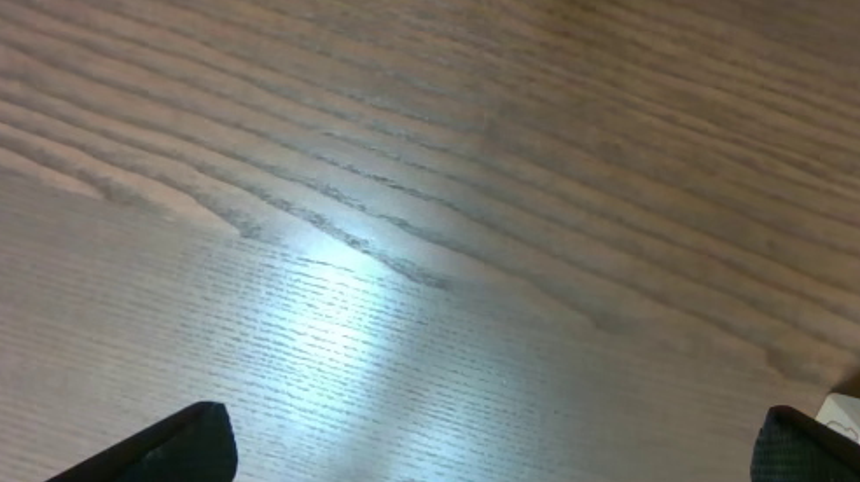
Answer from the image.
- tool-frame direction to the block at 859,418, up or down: down
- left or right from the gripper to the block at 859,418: right
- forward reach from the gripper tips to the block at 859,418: 11.3 centimeters
